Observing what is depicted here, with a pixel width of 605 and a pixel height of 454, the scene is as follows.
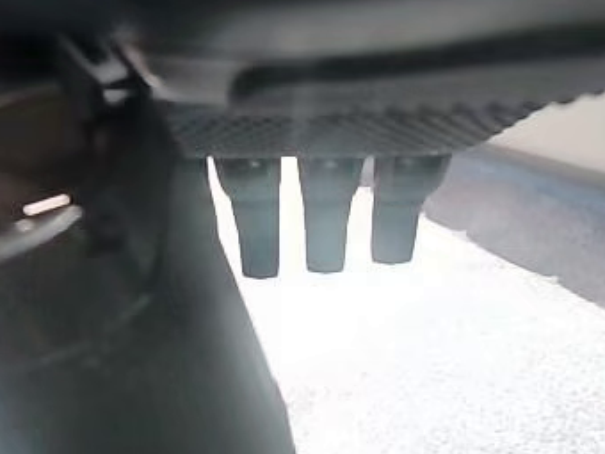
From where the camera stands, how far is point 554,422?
1.700 feet

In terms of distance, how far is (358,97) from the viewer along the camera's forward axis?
0.207 ft

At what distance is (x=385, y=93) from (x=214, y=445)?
4.7cm

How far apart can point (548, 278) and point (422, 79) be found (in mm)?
722

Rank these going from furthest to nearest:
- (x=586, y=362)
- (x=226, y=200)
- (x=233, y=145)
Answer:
1. (x=586, y=362)
2. (x=226, y=200)
3. (x=233, y=145)

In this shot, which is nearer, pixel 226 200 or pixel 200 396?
pixel 200 396

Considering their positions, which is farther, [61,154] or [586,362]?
[586,362]

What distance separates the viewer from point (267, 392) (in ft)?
0.24

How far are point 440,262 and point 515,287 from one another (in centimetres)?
13.0

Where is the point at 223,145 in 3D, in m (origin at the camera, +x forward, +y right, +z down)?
(0.073, -0.011, -0.011)

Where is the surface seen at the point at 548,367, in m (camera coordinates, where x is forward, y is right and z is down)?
(0.581, 0.267, 0.154)

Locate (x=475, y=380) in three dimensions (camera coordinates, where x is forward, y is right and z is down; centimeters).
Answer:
(59.9, 19.6, 17.4)

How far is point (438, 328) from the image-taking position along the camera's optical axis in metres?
0.69

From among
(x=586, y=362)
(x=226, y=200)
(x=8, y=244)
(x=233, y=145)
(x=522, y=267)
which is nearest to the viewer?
(x=8, y=244)

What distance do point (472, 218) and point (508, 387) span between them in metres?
0.37

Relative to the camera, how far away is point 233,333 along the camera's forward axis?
0.225 feet

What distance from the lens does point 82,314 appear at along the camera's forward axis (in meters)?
0.06

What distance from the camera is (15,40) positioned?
53 millimetres

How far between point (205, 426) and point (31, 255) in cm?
2.9

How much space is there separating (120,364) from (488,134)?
57 mm

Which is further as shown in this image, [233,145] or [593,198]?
[593,198]

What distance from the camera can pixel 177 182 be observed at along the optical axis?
0.06 meters

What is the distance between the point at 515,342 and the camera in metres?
0.63
